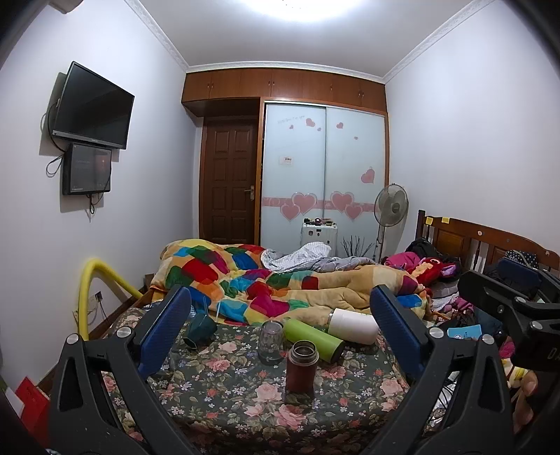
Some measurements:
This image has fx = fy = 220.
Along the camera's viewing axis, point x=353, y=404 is 0.3 m out.
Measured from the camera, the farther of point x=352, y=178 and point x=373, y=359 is point x=352, y=178.
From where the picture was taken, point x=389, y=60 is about 1.7 m away.
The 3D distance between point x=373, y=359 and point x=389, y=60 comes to 2.7 m.
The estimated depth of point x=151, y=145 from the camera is 1.7 m.
